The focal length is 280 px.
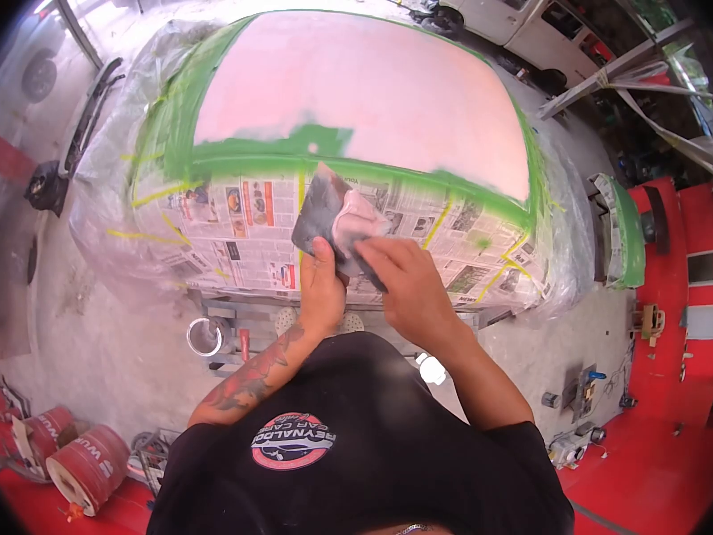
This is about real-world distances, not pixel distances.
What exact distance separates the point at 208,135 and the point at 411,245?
0.805m

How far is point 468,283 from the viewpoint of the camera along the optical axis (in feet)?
4.116

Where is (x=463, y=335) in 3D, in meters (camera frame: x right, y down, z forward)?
(0.120, 0.076, 0.287)

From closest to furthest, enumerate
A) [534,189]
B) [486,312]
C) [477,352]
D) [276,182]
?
1. [477,352]
2. [276,182]
3. [534,189]
4. [486,312]

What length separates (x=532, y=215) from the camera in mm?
1028

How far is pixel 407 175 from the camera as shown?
81.4cm

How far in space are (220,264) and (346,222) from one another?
0.914 m

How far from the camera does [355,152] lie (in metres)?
0.798

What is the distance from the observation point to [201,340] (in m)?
1.171

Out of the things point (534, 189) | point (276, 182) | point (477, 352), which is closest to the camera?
point (477, 352)

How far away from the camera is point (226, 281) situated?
1.141m

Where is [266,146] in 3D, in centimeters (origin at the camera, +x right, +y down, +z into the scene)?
(-27.5, -37.0, 74.9)

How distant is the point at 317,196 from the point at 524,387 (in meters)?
2.819

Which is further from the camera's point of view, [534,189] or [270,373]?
[534,189]

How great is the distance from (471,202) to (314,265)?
0.762 metres

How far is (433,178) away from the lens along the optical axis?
0.844 metres

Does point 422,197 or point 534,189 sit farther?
point 534,189

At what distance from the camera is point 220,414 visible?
273 mm

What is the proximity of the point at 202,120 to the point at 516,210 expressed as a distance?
1208mm

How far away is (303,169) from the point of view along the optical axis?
0.768 meters

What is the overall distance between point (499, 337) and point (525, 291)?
1316 mm

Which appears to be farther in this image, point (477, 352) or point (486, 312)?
point (486, 312)

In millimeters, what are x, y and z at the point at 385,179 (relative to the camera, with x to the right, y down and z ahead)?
(85, -266, 796)
